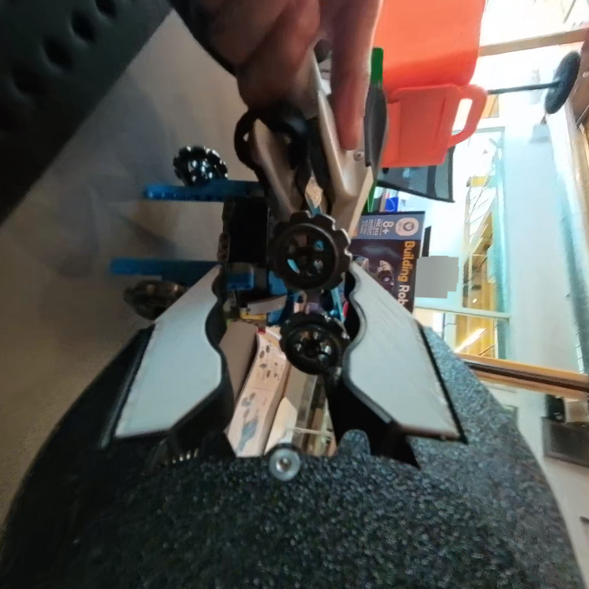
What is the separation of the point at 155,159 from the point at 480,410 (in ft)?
0.773

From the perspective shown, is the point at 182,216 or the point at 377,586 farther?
the point at 182,216

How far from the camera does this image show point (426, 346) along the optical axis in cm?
8.4

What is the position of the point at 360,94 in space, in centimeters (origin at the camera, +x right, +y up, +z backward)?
(3.3, 10.0, -13.5)

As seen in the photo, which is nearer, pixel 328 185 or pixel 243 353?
pixel 328 185

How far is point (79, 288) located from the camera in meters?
0.159

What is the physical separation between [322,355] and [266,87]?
0.137 m

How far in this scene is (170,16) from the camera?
192 millimetres

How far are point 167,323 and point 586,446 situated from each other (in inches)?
174.44

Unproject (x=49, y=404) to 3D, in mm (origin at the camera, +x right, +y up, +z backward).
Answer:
(-141, -63, -151)

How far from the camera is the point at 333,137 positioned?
13.1 cm

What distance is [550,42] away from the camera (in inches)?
147.36

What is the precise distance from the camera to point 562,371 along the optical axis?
2.025 metres

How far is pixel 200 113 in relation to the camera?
233 millimetres

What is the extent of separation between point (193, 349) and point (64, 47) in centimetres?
15.7

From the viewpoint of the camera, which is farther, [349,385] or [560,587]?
[349,385]

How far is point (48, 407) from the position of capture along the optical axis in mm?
152

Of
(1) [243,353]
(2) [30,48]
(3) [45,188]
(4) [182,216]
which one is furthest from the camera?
(1) [243,353]

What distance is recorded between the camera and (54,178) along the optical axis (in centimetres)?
14.0

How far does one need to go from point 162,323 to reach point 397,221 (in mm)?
585

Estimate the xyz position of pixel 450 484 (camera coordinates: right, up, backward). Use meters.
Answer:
(0.030, -0.037, -0.053)

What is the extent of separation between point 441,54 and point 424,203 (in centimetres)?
503.8

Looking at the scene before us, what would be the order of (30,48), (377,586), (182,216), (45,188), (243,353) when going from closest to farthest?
(377,586), (30,48), (45,188), (182,216), (243,353)
